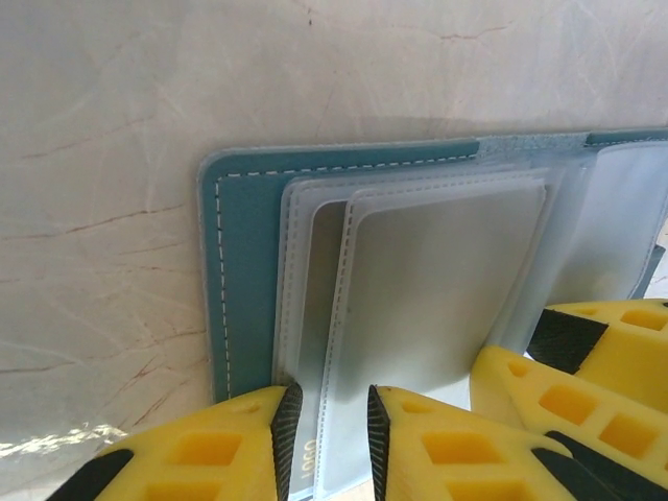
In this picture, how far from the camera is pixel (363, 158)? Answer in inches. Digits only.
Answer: 3.0
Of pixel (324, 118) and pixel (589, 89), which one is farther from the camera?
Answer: pixel (589, 89)
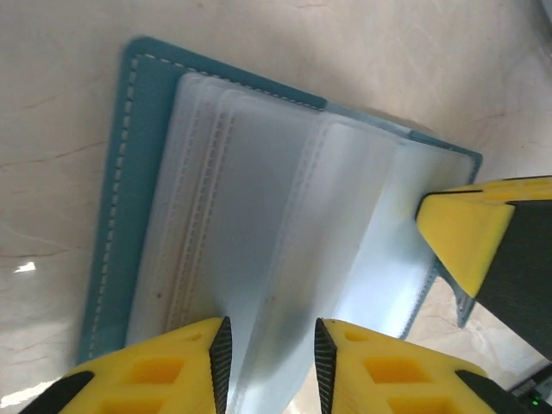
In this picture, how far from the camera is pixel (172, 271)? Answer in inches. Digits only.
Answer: 3.7
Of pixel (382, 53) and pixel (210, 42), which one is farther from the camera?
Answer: pixel (382, 53)
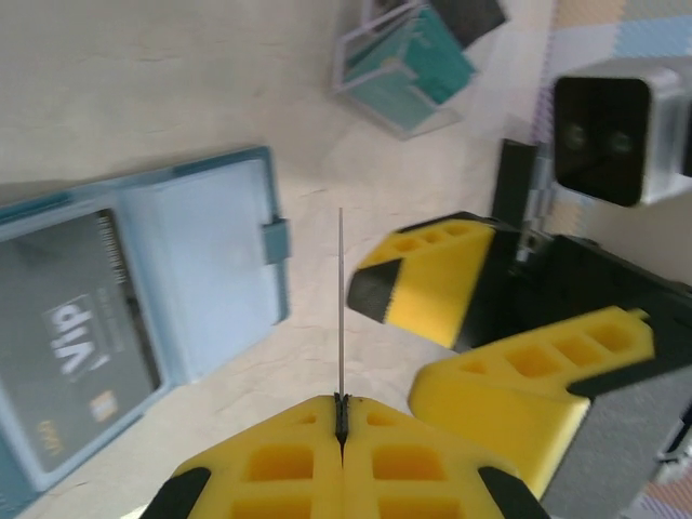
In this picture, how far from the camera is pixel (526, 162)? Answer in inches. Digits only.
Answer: 20.3
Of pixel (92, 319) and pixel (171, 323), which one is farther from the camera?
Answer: pixel (171, 323)
